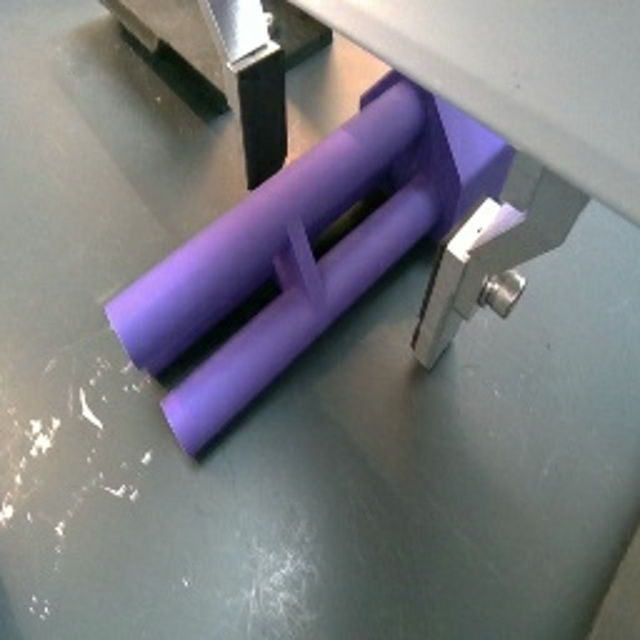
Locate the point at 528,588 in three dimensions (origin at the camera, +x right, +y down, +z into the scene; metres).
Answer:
(0.058, 0.054, 0.104)

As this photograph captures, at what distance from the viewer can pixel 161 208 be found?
6.71 inches

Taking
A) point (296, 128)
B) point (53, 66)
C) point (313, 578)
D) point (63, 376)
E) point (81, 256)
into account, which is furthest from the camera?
point (53, 66)

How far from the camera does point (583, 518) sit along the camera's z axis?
111mm

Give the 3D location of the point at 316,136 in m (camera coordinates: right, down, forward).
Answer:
(0.002, -0.068, 0.191)

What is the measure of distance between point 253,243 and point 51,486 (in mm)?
83

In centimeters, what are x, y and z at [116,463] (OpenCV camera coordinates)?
(-6.1, 3.3, 12.1)

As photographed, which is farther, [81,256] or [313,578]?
[81,256]

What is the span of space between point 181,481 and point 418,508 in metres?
0.071

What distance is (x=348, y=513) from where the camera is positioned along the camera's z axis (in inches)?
4.46

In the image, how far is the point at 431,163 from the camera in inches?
5.49

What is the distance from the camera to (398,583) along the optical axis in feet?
0.345

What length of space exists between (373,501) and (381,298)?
57 millimetres

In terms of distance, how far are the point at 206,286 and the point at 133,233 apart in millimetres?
78

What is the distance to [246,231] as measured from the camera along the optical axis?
110mm

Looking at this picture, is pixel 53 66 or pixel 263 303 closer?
pixel 263 303

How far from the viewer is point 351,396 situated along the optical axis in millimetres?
130

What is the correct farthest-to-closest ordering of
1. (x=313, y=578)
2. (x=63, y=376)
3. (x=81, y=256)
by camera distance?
(x=81, y=256), (x=63, y=376), (x=313, y=578)

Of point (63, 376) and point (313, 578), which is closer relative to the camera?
point (313, 578)

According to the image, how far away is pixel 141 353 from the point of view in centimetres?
10.0

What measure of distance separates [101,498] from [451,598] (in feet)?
0.335

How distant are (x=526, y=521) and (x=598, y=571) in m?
0.019

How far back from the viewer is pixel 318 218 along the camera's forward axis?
12.2 centimetres
